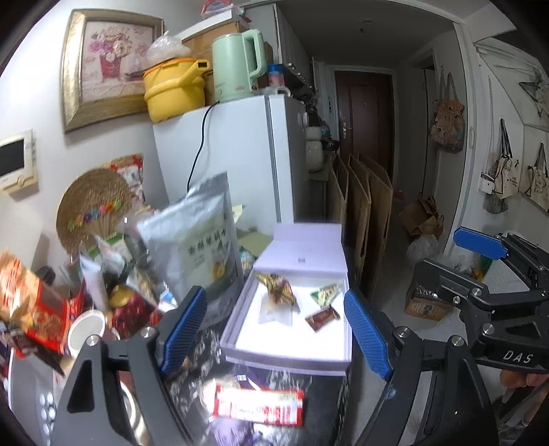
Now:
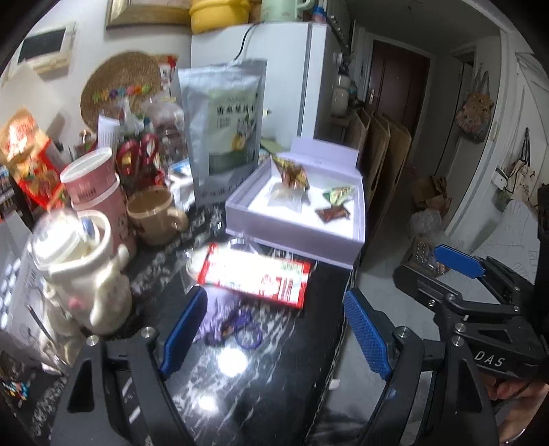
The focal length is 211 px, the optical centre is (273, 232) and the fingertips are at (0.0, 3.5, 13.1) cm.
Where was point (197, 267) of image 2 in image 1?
[209, 402]
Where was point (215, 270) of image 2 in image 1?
[225, 406]
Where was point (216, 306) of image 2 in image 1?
[232, 433]
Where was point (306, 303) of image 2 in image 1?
[305, 414]
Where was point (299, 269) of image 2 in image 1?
[294, 396]
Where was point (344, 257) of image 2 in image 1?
[337, 368]
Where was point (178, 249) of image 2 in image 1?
[188, 379]
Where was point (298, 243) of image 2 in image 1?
[293, 364]
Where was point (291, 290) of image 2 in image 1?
[289, 414]
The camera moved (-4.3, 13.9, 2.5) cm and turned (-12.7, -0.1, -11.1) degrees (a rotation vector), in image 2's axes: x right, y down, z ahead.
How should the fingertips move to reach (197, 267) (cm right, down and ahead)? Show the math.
Match in image 1: (209, 402)
Lens distortion: too large to triangulate
Depth ≈ 27.3 cm
Right of the camera ≈ -10.5 cm
Down from the camera ≈ 4.9 cm
From the fingertips = (right, down, depth) − fingertips = (-10.5, 4.9, 27.3) − (0.0, 3.5, 13.1) = (-10.5, 1.4, 14.2) cm
Between the fingers? no
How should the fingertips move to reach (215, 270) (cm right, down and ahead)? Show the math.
Match in image 1: (225, 406)
Lens distortion: too large to triangulate
Depth ≈ 25.3 cm
Right of the camera ≈ -7.2 cm
Down from the camera ≈ 4.8 cm
From the fingertips = (right, down, depth) − fingertips = (-7.2, 4.8, 25.3) − (0.0, 3.5, 13.1) = (-7.2, 1.3, 12.2) cm
Between the fingers? no
